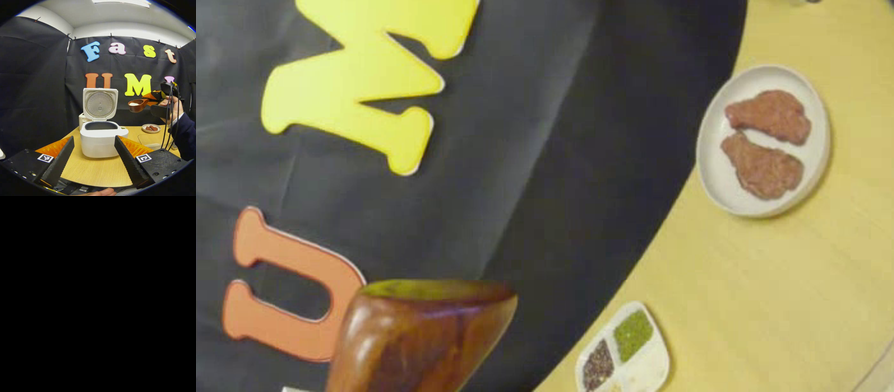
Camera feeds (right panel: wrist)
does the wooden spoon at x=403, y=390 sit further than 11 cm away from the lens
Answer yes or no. no
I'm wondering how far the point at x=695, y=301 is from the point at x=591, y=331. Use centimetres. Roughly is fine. 24 cm
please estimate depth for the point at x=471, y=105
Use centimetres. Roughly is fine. 61 cm
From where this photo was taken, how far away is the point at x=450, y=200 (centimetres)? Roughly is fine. 62 cm
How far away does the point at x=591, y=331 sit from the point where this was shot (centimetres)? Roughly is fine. 67 cm
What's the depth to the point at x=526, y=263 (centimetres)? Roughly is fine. 66 cm
